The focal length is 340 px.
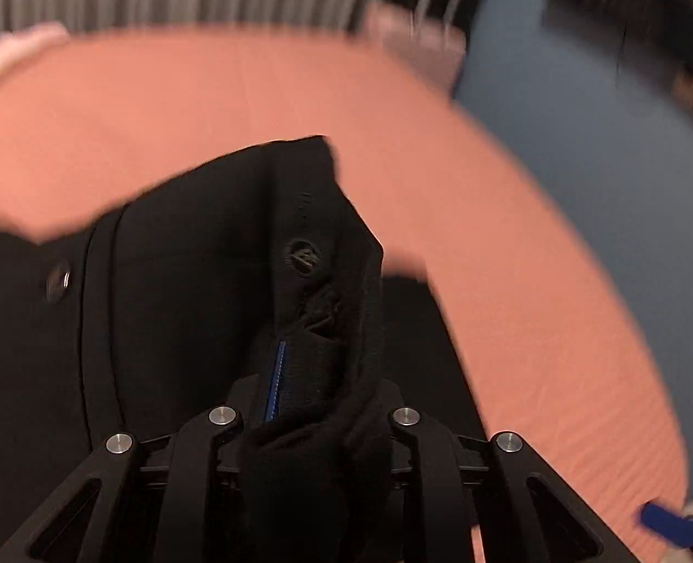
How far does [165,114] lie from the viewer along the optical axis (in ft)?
1.220

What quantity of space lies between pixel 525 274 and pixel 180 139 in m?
0.422

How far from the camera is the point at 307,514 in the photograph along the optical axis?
5.9 cm

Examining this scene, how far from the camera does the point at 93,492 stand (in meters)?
0.048

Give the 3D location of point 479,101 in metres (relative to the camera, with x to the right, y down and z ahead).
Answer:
(0.585, -0.749, 1.247)

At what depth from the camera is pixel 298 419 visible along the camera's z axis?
0.248ft

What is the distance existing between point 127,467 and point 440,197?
0.411 metres

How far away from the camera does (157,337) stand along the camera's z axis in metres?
0.148

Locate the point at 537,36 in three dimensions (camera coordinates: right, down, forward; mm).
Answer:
(745, -892, 894)

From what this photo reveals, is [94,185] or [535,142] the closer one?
[94,185]

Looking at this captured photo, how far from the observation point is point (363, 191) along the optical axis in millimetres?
359

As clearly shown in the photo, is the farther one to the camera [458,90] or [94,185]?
[458,90]

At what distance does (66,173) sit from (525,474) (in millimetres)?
407

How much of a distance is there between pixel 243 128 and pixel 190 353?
0.333 meters

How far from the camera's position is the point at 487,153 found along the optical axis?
0.596 m

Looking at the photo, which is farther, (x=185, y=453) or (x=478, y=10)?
(x=478, y=10)

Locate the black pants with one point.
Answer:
(180, 282)

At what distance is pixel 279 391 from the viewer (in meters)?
0.086
